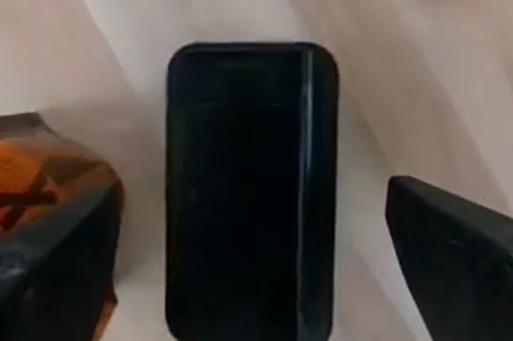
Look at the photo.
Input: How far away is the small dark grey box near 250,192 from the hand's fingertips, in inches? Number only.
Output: 0.8
